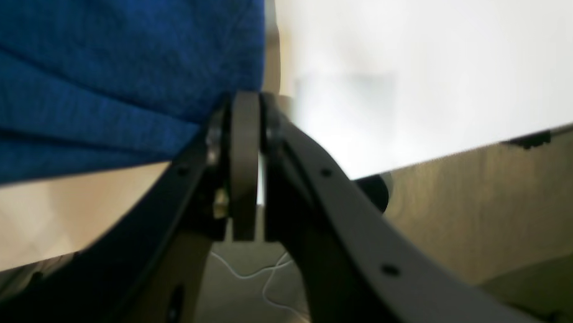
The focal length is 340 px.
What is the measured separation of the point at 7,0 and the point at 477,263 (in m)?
1.287

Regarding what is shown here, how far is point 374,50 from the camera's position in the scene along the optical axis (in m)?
0.136

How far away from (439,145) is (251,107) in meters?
0.094

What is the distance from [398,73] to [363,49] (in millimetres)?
18

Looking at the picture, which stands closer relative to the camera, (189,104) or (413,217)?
(189,104)

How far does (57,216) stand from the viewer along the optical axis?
0.157 m

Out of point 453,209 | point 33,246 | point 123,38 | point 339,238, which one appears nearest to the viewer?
point 339,238

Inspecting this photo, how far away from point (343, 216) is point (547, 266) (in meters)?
1.387

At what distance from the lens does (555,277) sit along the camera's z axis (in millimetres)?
1182

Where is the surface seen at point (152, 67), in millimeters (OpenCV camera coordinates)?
(-51, -36, 124)

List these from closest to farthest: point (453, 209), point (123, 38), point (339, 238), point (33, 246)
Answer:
point (339, 238) < point (123, 38) < point (33, 246) < point (453, 209)

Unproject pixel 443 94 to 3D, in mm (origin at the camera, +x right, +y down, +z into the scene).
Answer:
(64, -28, 146)

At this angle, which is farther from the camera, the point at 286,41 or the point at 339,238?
the point at 286,41

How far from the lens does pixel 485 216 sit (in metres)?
1.062

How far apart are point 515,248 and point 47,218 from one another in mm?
1277

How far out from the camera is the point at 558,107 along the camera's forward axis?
152mm

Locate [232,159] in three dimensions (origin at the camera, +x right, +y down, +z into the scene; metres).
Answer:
(-0.015, -0.001, 0.093)

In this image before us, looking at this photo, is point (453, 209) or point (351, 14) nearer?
point (351, 14)

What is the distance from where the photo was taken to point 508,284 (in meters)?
1.177

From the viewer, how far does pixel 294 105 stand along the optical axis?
0.143 meters

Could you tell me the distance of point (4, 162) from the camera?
0.132 metres

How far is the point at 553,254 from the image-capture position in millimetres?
1140

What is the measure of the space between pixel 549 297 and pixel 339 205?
1.485 meters
